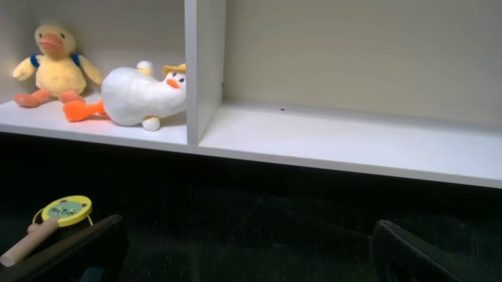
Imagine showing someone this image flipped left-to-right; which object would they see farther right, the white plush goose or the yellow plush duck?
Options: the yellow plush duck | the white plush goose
the yellow plush duck
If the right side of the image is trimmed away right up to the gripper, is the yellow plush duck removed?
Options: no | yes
no
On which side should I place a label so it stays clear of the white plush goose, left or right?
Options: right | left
right
